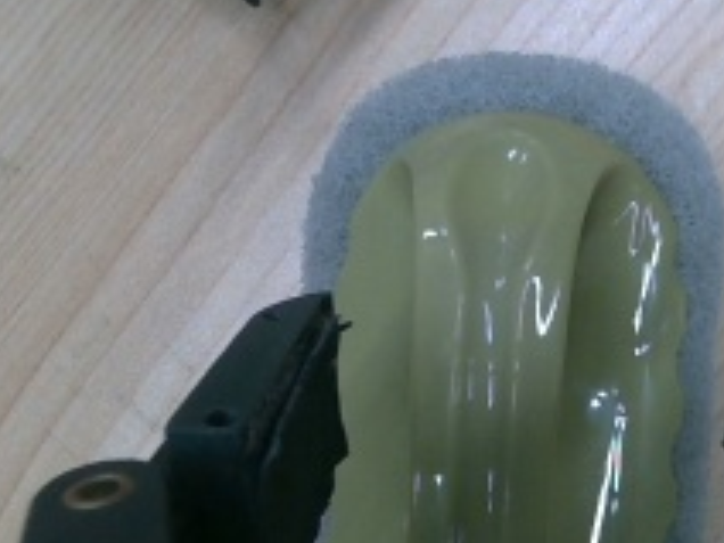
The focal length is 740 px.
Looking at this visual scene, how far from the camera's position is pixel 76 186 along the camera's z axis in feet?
0.60

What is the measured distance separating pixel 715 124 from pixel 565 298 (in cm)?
6.3

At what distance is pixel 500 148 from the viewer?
0.12 meters

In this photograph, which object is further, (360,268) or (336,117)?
(336,117)

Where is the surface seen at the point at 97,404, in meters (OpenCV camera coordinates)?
(-0.061, 0.031, 0.181)

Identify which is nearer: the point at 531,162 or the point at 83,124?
the point at 531,162

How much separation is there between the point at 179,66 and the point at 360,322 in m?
0.09

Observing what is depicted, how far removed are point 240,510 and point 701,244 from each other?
0.362 feet

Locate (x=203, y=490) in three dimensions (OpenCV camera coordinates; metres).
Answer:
(-0.015, 0.021, 0.073)

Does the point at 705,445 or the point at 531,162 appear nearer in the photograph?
the point at 531,162

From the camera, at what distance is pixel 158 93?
6.98 inches

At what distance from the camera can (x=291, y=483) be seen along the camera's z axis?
0.266 feet

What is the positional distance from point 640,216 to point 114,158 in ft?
0.39

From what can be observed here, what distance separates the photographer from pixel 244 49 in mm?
172

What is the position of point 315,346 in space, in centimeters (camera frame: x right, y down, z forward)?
(-0.5, 0.9, 9.3)

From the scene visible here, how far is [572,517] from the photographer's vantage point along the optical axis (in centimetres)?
11.8

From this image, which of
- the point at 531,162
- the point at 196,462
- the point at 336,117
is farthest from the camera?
the point at 336,117

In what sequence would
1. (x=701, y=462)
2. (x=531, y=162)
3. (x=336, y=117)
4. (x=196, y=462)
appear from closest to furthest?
(x=196, y=462) < (x=531, y=162) < (x=701, y=462) < (x=336, y=117)

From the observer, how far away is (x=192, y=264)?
17.5 centimetres

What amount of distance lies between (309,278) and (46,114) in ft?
0.24

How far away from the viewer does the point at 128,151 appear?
179 mm

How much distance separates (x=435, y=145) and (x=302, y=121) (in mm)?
51

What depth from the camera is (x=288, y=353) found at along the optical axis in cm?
8.8
